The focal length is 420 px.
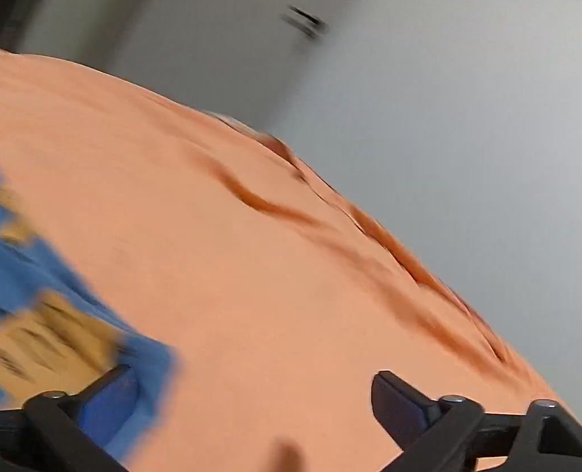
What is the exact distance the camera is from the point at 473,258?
1542 mm

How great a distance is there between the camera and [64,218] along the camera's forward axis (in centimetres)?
20.2

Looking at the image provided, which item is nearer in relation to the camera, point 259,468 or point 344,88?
point 259,468

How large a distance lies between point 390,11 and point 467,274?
1197mm

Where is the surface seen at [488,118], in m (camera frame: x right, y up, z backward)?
(0.800, 0.486, -1.531)

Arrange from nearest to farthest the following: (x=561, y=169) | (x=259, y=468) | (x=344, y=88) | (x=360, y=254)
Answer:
(x=259, y=468), (x=360, y=254), (x=561, y=169), (x=344, y=88)

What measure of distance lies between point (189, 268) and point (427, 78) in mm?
1693

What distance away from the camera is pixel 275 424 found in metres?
0.167

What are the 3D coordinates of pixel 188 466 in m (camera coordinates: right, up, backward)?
(-0.033, -0.076, -0.122)

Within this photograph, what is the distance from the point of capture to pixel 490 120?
1.526 meters

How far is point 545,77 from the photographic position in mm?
1423

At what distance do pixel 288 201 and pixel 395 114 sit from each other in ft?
4.538

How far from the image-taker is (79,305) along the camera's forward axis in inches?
5.90

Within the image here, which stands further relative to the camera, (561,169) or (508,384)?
(561,169)

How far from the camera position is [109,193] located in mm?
256

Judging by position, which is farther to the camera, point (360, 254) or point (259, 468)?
point (360, 254)

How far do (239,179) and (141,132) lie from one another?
0.377 feet

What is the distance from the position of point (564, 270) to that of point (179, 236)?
1.579 m

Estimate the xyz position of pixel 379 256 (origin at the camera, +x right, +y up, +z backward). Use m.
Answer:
(0.122, -0.027, -0.576)

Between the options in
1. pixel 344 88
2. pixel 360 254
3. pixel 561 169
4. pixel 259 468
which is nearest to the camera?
pixel 259 468

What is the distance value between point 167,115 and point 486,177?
54.20 inches

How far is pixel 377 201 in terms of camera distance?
1737 mm

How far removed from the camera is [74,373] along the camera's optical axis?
4.95 inches
